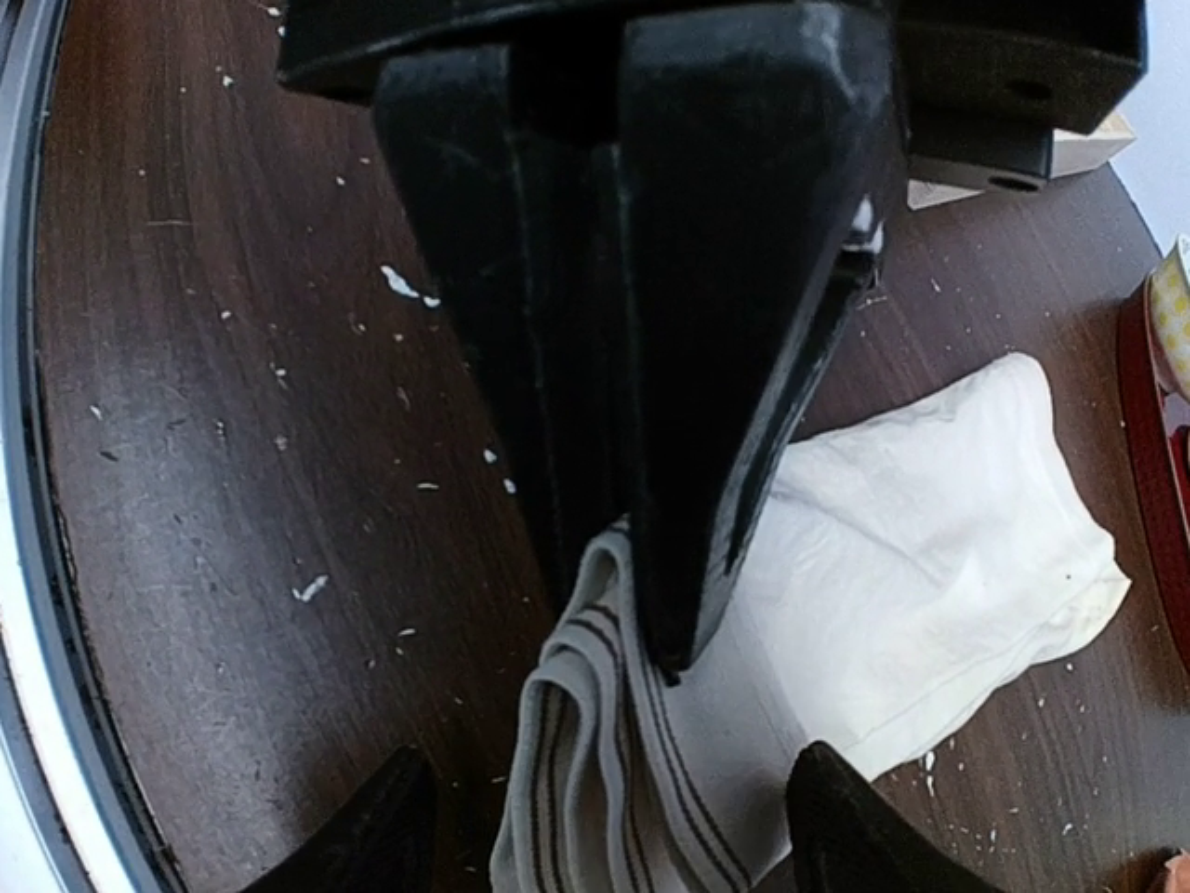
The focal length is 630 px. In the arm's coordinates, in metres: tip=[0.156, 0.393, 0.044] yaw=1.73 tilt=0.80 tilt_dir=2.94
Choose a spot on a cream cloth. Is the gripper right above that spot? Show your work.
Cream cloth: at (932, 559)
Spot straight below the gripper: (613, 782)
Offset right in the image ≈ 0.107 m
Offset up in the image ≈ 0.042 m
Image right, in the arm's axes = (cos(yaw), sin(yaw)) = (cos(1.73), sin(1.73)) = (-0.159, 0.987)
Image up, in the arm's axes = (-sin(yaw), cos(yaw)) = (-0.987, -0.159)
Move = offset right × image right + offset up × image up = 0.107 × (-0.159, 0.987) + 0.042 × (-0.987, -0.159) = (-0.058, 0.099) m
New position = tip + move = (0.156, 0.393) + (-0.058, 0.099) = (0.098, 0.492) m
Distance to move = √((-0.058)² + 0.099²) = 0.115 m
Lined up (within 0.02 m)? 0.115 ≥ 0.02, so no
